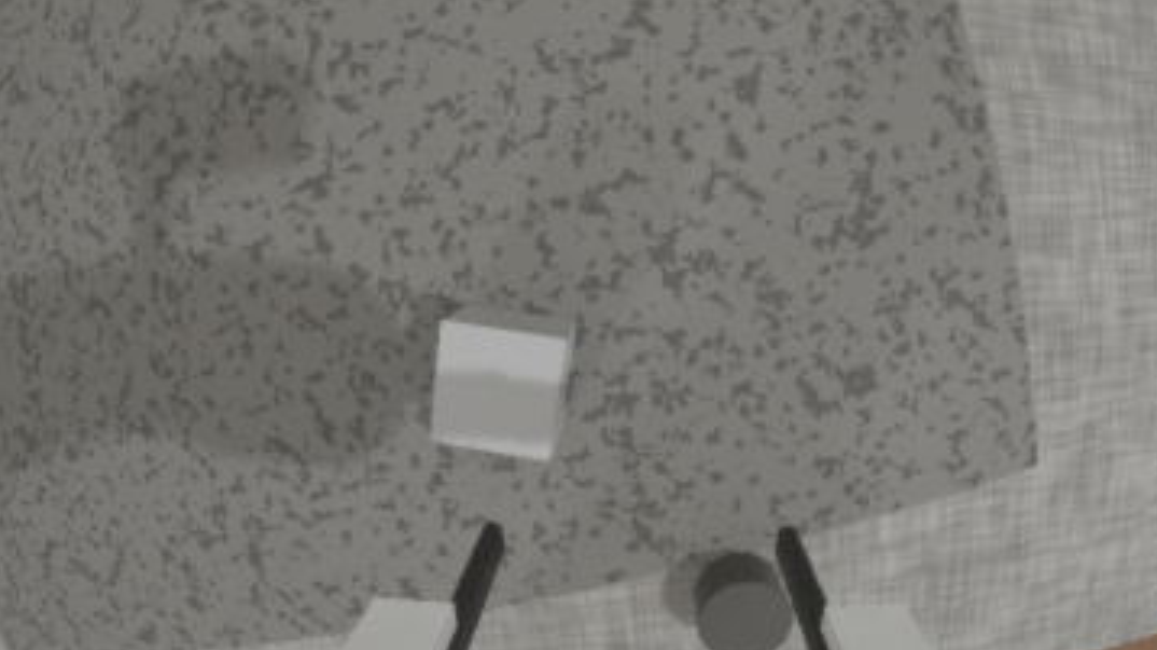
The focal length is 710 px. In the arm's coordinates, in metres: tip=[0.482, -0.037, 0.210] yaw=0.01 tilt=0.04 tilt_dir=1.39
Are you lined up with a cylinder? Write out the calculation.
Cylinder: at (741, 606)
Going straight down, the gripper lands at: (639, 407)
Gap right in the image ≈ 0.040 m
Gap up in the image ≈ -0.071 m
Image right, in the arm's axes = (cos(yaw), sin(yaw)) = (cos(0.01), sin(0.01)) = (1.000, 0.010)
Image up, in the arm's axes = (-sin(yaw), cos(yaw)) = (-0.010, 1.000)
Move = gap right × image right + gap up × image up = 0.040 × (1.000, 0.010) + (-0.071) × (-0.010, 1.000) = (0.041, -0.071) m
Target = tip + move = (0.482, -0.037) + (0.041, -0.071) = (0.523, -0.108) m
Distance to move = √(0.041² + (-0.071)²) = 0.082 m
Lined up (within 0.02 m)? 0.082 ≥ 0.02, so no
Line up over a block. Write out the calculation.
Block: at (502, 379)
Going straight down, the gripper lands at: (639, 407)
Gap right in the image ≈ -0.044 m
Gap up in the image ≈ 0.020 m
Image right, in the arm's axes = (cos(yaw), sin(yaw)) = (cos(0.01), sin(0.01)) = (1.000, 0.010)
Image up, in the arm's axes = (-sin(yaw), cos(yaw)) = (-0.010, 1.000)
Move = gap right × image right + gap up × image up = -0.044 × (1.000, 0.010) + 0.020 × (-0.010, 1.000) = (-0.044, 0.020) m
Target = tip + move = (0.482, -0.037) + (-0.044, 0.020) = (0.438, -0.017) m
Distance to move = √((-0.044)² + 0.020²) = 0.048 m
Lined up already (within 0.02 m)? 0.048 ≥ 0.02, so no
